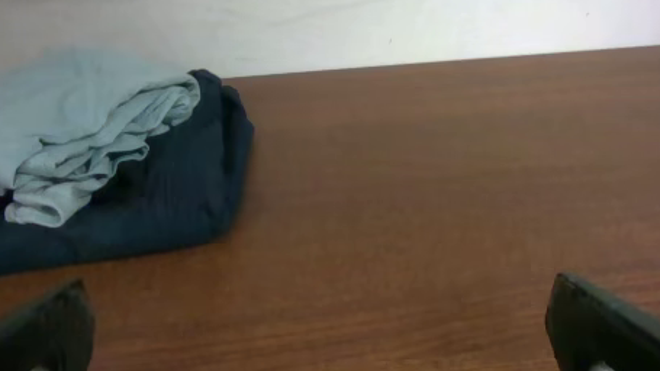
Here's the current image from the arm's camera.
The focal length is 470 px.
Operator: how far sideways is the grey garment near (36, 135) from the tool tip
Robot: left: 19.7 cm
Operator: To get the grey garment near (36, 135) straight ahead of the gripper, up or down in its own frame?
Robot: down
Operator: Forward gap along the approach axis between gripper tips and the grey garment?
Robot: 21.8 cm
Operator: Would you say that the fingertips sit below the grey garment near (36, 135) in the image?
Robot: yes
